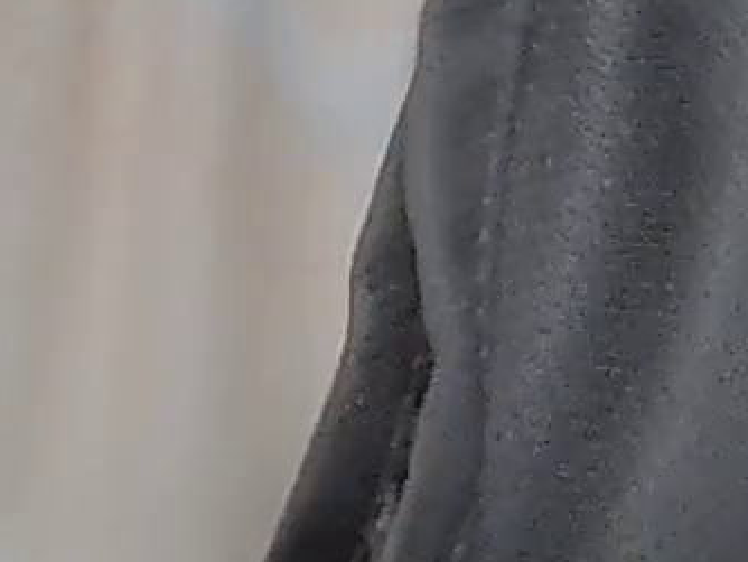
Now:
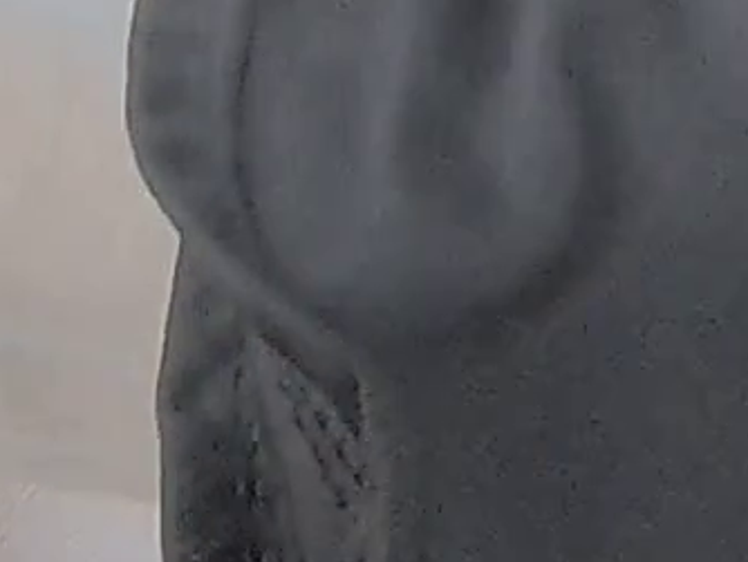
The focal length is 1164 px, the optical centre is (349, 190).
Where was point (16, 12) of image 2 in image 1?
out of view
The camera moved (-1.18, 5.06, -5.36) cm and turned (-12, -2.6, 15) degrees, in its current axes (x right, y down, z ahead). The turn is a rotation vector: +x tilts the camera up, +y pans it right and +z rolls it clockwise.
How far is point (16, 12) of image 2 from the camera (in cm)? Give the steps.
Match in image 1: out of view, so can't triangulate
Depth by eye ≈ 16.8 cm
